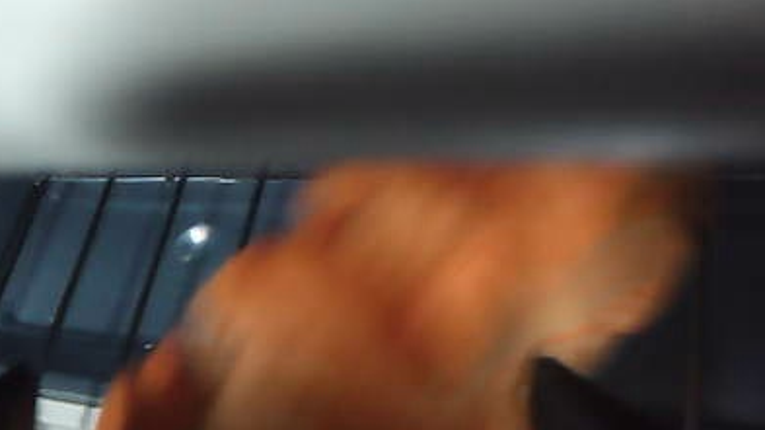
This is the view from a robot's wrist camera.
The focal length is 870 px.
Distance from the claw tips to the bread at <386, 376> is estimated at 0.6 in.
